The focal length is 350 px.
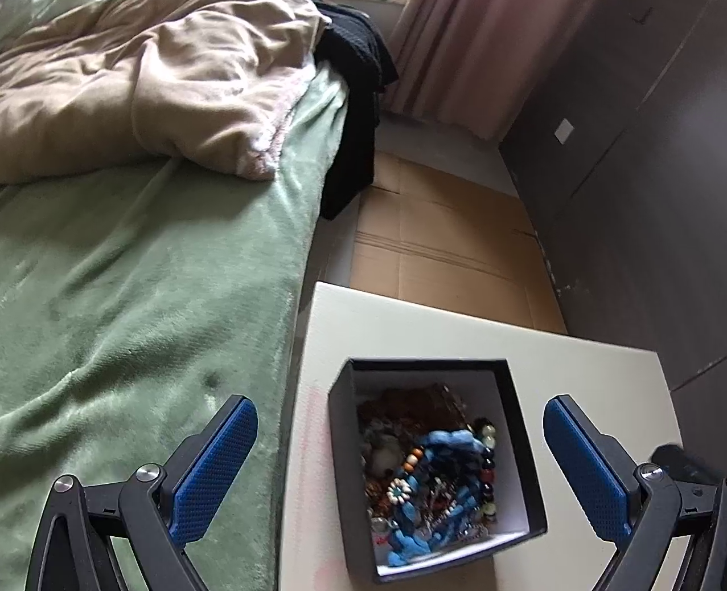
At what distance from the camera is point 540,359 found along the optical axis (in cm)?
29.0

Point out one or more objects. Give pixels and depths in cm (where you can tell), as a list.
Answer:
- black open box (521, 465): 17.4 cm
- green blanket (83, 300)
- dark wardrobe wall (709, 157)
- cream table (595, 385): 28.9 cm

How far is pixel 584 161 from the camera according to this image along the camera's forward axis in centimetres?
96.1

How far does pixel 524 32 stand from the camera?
3.381 feet

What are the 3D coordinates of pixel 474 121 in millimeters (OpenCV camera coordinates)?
(502, -820, 1437)

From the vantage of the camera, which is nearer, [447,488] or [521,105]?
[447,488]

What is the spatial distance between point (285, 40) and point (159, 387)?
0.543 m

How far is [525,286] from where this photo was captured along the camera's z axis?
3.349 ft

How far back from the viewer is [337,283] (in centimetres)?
84.9

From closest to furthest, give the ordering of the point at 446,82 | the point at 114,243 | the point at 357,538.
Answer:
the point at 357,538
the point at 114,243
the point at 446,82

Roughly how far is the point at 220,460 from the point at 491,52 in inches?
63.50

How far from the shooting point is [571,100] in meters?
1.032

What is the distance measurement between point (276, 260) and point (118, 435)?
0.182m

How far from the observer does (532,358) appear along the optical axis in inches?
11.39

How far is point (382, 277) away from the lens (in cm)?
89.5

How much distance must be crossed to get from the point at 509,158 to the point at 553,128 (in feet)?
1.087

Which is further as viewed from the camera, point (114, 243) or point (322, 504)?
point (114, 243)

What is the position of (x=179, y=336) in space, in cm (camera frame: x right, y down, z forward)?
(-12.5, 2.7, 21.3)
